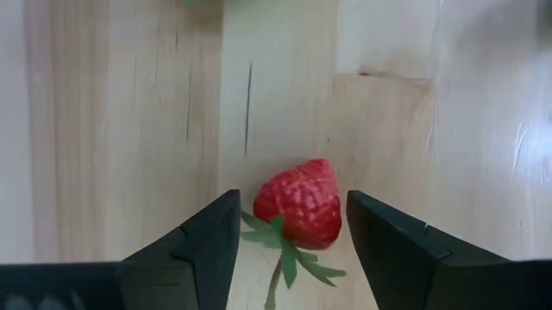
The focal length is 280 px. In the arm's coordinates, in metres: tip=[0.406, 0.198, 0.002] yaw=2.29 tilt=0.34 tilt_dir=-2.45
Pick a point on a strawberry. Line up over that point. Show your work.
Strawberry: at (300, 204)
Going straight down, the gripper lands at: (302, 203)
Offset right in the image ≈ -0.002 m
Offset up in the image ≈ 0.001 m
Image right, in the arm's axes = (cos(yaw), sin(yaw)) = (cos(2.29), sin(2.29)) = (-0.659, 0.752)
Image up, in the arm's axes = (-sin(yaw), cos(yaw)) = (-0.752, -0.659)
Move = offset right × image right + offset up × image up = -0.002 × (-0.659, 0.752) + 0.001 × (-0.752, -0.659) = (0.001, -0.002) m
Target = tip + move = (0.406, 0.198) + (0.001, -0.002) = (0.407, 0.196) m
Length of the move = √(0.001² + (-0.002)²) = 0.002 m
Already lined up (within 0.02 m)? 0.002 < 0.02, so yes
